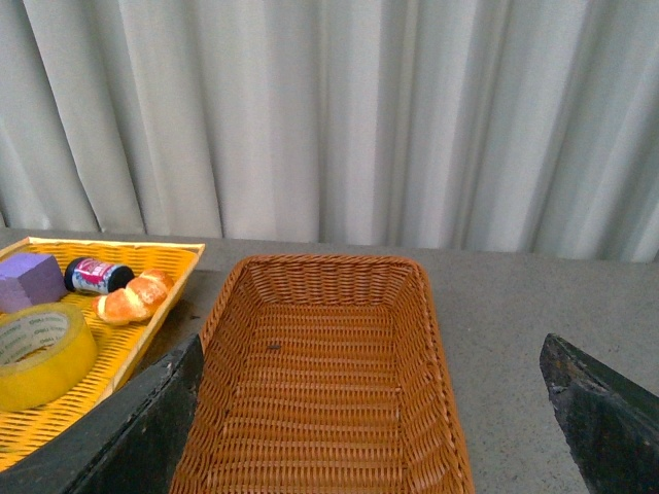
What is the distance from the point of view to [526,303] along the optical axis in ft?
1.884

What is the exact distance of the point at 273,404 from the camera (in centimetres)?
40.6

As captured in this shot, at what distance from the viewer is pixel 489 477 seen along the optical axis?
1.161ft

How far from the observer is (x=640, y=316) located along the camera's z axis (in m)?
0.550

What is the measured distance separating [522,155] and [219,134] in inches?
18.63

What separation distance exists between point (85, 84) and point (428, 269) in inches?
23.13

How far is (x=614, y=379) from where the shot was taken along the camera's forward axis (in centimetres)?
8.0

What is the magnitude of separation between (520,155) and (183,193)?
0.545 meters

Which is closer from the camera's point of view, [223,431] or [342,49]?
[223,431]

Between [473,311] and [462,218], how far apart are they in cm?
21.7

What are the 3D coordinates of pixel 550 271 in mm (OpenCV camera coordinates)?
(352, 31, 652)

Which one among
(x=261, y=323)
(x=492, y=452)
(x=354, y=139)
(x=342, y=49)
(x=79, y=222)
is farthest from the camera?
(x=79, y=222)

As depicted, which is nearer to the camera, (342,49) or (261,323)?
(261,323)

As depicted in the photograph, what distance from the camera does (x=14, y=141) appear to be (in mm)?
651

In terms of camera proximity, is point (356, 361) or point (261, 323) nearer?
point (356, 361)

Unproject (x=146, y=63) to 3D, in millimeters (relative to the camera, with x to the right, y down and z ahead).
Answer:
(-253, -261, 561)

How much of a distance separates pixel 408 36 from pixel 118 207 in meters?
0.549

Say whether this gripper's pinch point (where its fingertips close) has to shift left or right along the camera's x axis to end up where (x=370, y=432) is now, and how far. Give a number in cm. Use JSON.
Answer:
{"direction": "right", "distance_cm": 2.9}

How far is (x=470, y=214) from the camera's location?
0.719 metres

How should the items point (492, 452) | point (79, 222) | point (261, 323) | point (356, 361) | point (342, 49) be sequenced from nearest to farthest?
point (492, 452), point (356, 361), point (261, 323), point (342, 49), point (79, 222)

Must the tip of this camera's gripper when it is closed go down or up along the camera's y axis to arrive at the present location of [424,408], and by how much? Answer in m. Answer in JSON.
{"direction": "down", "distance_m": 0.119}

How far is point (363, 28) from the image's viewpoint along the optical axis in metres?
0.549

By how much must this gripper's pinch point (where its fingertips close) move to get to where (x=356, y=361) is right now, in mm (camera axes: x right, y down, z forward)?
(22, 100, 356)

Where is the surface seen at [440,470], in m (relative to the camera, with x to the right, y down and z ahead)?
(0.084, 0.168, 0.312)

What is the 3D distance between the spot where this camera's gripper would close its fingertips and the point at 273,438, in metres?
0.315

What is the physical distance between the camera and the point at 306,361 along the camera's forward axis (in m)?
0.456

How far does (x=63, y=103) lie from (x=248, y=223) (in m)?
0.328
